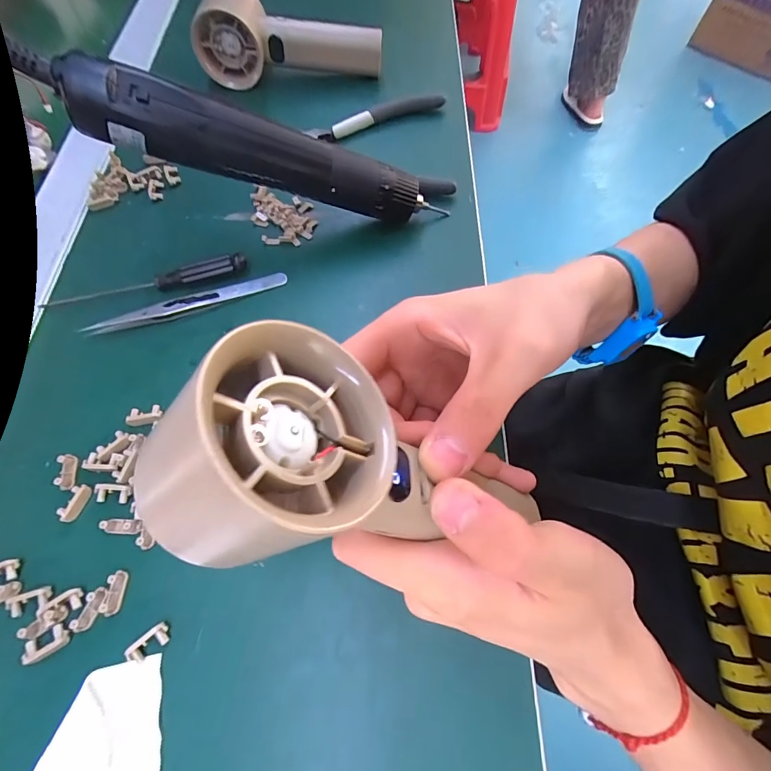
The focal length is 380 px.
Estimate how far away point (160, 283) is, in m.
0.249
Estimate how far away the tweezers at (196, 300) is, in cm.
25.5
